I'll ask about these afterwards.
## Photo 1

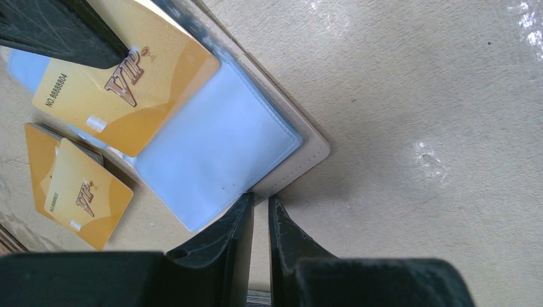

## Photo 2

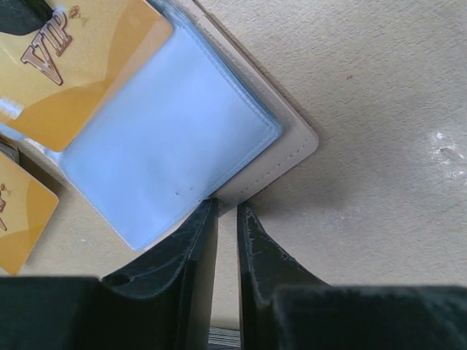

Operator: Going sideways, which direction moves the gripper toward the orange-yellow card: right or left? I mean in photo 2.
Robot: Left.
